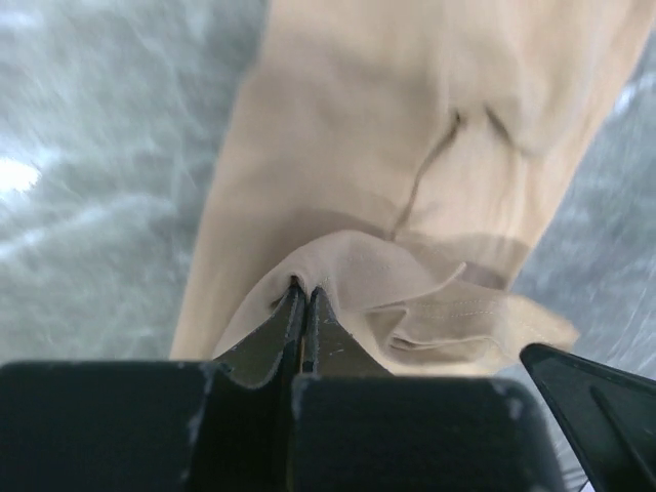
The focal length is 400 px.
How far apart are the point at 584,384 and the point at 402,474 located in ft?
0.728

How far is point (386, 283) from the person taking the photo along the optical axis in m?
0.207

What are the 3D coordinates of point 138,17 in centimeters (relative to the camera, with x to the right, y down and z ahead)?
(-6.7, -8.2, 14.2)

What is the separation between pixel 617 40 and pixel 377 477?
0.290 meters

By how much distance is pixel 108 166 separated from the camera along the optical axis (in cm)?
15.9

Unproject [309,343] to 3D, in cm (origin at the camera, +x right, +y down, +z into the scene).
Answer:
(-0.4, 2.2, 9.3)

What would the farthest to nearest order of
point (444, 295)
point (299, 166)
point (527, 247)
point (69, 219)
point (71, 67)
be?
point (527, 247) → point (444, 295) → point (299, 166) → point (69, 219) → point (71, 67)

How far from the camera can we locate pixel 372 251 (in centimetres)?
20.5

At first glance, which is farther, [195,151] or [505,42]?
[505,42]

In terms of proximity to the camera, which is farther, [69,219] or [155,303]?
[155,303]

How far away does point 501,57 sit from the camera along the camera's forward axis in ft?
0.644

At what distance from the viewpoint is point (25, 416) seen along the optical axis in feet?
0.102

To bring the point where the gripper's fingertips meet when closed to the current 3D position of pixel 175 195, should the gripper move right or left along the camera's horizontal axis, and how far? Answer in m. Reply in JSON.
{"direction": "left", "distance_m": 0.060}

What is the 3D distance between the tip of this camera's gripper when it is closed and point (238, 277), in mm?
65

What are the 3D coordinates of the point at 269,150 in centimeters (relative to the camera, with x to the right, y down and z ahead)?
(-2.6, -4.5, 18.2)

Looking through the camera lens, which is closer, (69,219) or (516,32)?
(69,219)

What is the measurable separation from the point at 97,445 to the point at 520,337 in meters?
0.240

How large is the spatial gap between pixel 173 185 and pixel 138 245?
3.2 centimetres

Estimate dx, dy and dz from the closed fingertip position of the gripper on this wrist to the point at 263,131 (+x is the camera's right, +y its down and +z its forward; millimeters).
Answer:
(-22, -69, 28)

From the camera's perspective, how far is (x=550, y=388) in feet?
0.693

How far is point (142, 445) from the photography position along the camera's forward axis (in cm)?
3.0

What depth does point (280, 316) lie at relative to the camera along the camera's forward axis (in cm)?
11.1

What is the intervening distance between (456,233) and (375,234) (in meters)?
0.059

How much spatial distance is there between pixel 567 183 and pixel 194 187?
0.802 ft

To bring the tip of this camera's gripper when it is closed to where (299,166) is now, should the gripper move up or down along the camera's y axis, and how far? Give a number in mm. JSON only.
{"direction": "up", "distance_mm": 57}

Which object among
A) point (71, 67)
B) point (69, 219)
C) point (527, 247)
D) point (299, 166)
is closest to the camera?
point (71, 67)

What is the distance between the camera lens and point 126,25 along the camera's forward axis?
141 millimetres
